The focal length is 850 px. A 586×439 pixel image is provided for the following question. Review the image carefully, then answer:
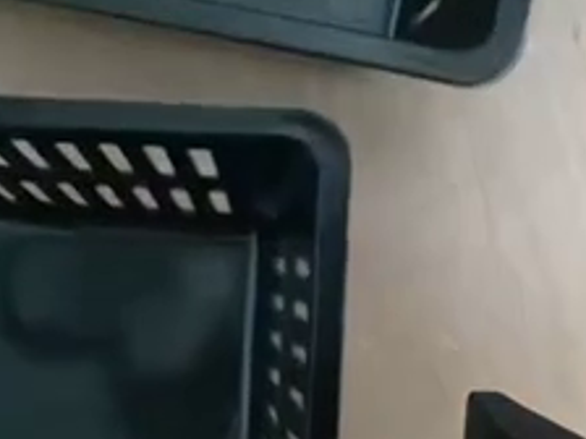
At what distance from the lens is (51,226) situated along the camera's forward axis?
16.7 centimetres

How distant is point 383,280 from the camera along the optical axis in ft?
0.55

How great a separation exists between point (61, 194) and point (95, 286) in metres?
0.03

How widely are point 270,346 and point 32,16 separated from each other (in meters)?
0.08

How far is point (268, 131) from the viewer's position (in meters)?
0.11

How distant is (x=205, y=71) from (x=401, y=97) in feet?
0.13

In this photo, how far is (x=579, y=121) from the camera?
16.9cm

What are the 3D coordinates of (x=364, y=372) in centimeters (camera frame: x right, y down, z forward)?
(1.4, 3.0, 16.8)

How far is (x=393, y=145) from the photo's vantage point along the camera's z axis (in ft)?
0.56

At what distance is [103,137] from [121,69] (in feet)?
0.21

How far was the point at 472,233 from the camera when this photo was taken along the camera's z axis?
0.17 metres

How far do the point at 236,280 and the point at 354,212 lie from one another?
2.7cm

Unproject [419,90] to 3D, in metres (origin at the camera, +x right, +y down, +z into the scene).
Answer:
(0.025, -0.025, 0.171)

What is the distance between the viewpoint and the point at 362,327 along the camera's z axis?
168 millimetres

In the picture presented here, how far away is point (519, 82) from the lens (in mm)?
170

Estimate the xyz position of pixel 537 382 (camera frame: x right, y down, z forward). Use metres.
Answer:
(0.048, 0.032, 0.165)

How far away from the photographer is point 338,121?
0.17m

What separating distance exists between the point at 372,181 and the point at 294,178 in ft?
0.16
